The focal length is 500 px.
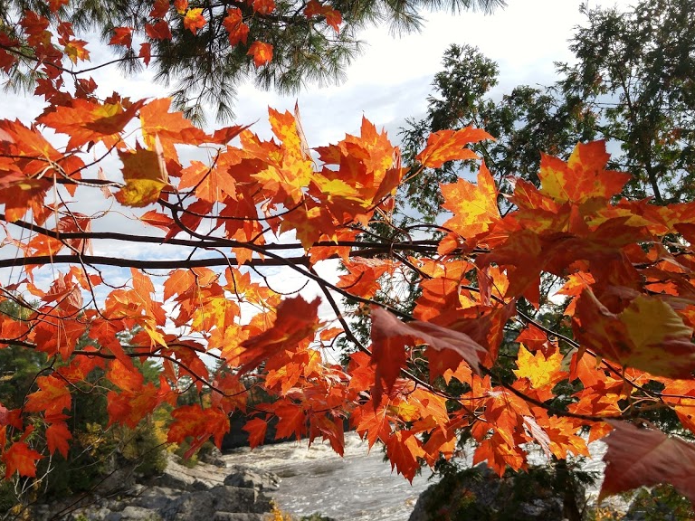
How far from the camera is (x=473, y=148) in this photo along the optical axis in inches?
217

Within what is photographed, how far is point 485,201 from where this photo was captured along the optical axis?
3.25 feet

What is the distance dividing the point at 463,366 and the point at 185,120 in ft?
3.11

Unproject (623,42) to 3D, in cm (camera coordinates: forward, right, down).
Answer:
(625, 337, -267)

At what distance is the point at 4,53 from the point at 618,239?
112 inches

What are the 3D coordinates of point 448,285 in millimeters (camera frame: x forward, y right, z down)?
(1132, 226, 56)

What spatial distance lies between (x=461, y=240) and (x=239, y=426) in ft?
83.4

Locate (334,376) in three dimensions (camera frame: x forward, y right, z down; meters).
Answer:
(1.59, -0.04, 0.37)

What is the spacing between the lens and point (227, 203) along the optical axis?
1.04 meters

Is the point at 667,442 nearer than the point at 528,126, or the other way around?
the point at 667,442

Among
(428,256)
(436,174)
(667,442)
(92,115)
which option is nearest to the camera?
(667,442)

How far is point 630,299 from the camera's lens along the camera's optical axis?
26.6 inches

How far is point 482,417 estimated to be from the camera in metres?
1.30

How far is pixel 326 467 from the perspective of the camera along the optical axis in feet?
50.4

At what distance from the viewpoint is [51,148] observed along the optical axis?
0.75 m

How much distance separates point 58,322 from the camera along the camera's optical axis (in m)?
1.42

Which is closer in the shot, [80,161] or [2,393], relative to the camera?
[80,161]

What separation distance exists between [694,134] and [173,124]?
6910 millimetres

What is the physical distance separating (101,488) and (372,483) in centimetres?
812

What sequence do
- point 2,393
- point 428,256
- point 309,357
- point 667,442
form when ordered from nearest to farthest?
point 667,442 < point 428,256 < point 309,357 < point 2,393

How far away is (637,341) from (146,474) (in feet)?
55.3

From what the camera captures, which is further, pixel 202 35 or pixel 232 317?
pixel 202 35

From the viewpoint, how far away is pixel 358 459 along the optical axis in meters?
15.5
